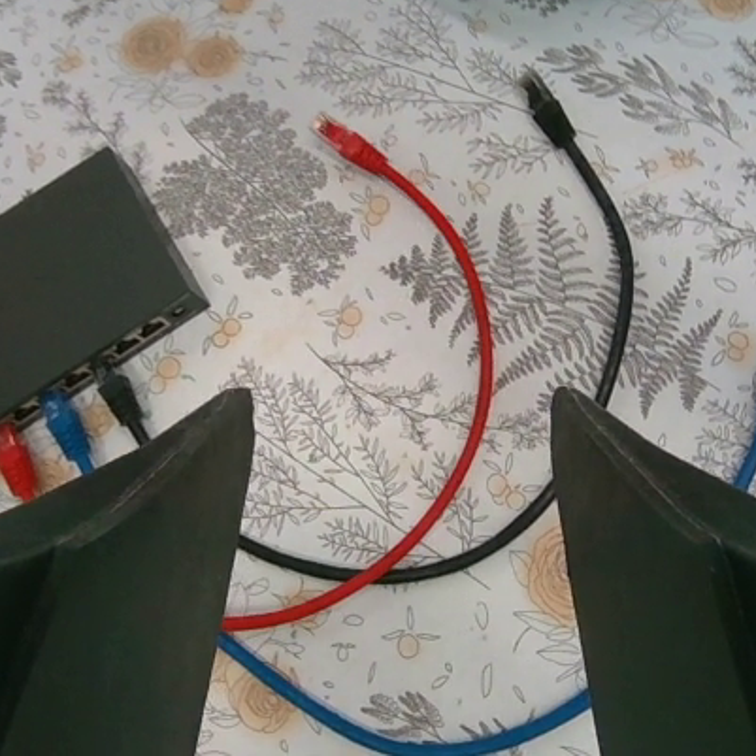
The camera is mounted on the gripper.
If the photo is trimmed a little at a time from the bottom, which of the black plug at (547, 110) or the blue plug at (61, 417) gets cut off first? the blue plug
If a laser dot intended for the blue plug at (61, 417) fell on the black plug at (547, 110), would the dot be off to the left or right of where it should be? right
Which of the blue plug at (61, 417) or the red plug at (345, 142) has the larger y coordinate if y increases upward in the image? the red plug
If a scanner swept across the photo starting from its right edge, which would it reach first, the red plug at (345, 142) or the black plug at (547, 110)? the black plug
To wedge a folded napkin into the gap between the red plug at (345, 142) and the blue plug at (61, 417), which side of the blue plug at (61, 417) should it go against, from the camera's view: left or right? right
